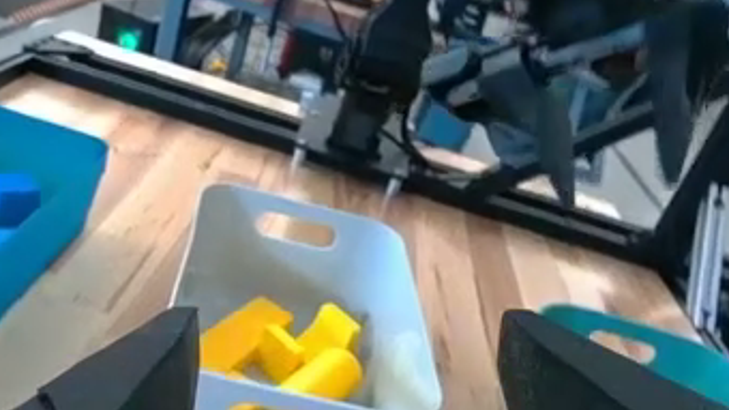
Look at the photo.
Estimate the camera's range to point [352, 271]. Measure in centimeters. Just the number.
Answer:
49
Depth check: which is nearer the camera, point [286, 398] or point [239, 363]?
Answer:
point [286, 398]
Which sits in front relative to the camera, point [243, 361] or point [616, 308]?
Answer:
point [243, 361]
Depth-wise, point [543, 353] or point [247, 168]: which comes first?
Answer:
point [543, 353]
